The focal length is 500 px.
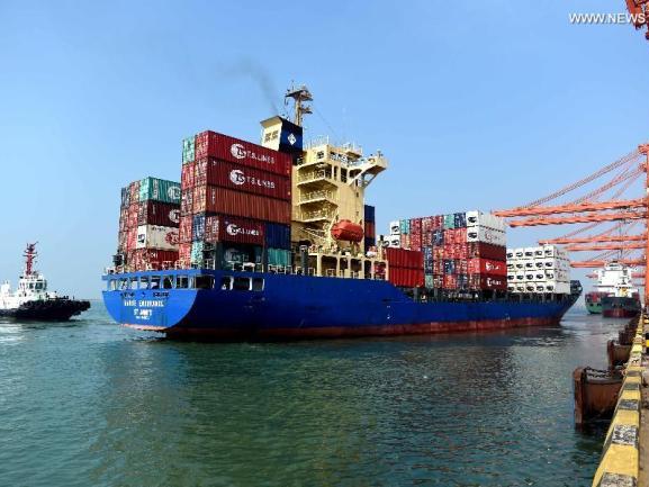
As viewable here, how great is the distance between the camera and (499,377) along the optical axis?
20.5 metres

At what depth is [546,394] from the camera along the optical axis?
16724 millimetres

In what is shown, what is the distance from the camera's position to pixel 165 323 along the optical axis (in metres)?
31.6

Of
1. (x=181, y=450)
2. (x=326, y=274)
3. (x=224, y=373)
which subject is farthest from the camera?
(x=326, y=274)

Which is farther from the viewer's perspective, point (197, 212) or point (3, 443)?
point (197, 212)

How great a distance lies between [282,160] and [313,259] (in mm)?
7892

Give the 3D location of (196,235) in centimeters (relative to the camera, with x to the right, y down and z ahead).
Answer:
(-833, -52, 3250)

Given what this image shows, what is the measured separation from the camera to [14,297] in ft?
204

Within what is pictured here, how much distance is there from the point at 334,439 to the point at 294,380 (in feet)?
25.3

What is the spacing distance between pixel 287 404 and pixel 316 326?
2074 cm

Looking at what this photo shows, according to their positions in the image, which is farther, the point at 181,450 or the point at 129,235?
the point at 129,235

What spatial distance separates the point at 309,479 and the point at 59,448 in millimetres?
5863

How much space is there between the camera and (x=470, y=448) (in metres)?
10.8

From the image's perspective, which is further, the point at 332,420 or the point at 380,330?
the point at 380,330

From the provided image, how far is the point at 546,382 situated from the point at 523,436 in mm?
8516

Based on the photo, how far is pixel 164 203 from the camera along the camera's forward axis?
127 feet

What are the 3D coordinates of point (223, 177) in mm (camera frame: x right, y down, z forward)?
(-6688, -4388, 33022)

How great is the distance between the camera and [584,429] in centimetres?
1175

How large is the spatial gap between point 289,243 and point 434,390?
2059cm

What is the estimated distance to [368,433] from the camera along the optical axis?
11.9 meters

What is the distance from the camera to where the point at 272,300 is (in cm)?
3262

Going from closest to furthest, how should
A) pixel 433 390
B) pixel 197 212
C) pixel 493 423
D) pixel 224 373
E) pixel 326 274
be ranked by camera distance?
pixel 493 423 → pixel 433 390 → pixel 224 373 → pixel 197 212 → pixel 326 274

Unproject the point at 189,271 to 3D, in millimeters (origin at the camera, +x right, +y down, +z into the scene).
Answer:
(-8127, 1689, 30112)
